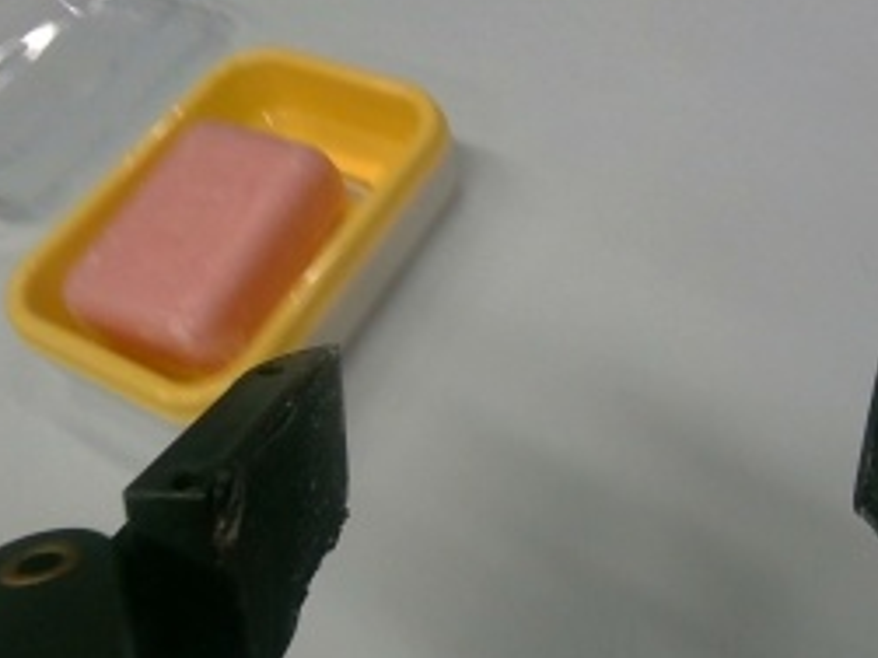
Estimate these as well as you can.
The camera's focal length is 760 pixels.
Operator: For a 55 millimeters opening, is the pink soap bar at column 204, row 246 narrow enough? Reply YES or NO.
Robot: NO.
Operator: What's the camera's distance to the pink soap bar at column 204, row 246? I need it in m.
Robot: 0.215
